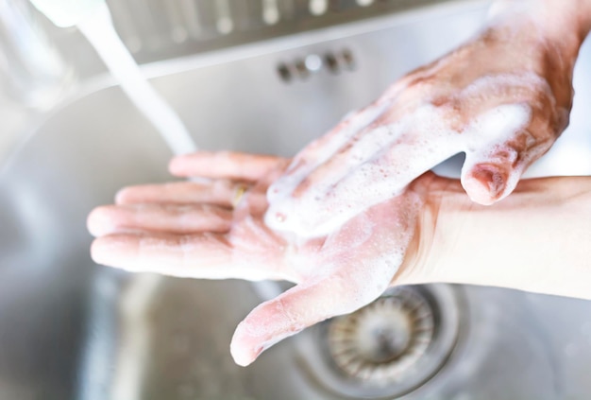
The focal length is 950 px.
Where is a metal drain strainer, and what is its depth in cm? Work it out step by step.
Location: (382, 337)
Opposite edges: (334, 361), (431, 311)
Size in pixels = √((431 − 334)² + (361 − 311)²) = 109 px
Actual size ≈ 7.5 cm
Distance from the camera = focal length × actual size ÷ size in pixels = 950 × 7.5 ÷ 109 = 65.4 cm
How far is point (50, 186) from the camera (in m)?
0.643
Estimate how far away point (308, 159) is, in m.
0.579
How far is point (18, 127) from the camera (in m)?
0.639
